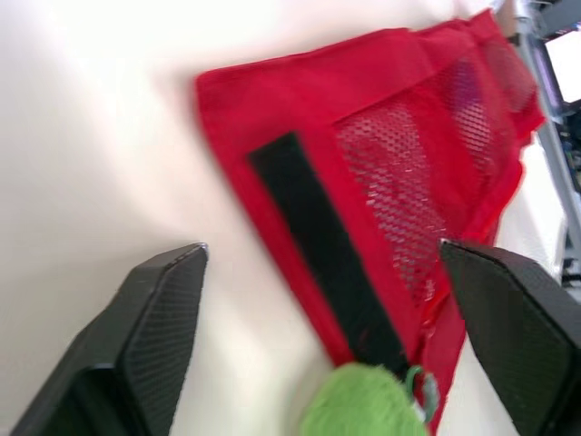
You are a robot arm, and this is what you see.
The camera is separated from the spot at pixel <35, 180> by 74 mm.
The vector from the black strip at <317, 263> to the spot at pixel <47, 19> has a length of 98 mm.
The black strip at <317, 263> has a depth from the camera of 120 mm.
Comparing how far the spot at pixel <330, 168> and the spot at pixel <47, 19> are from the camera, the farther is the spot at pixel <330, 168>.
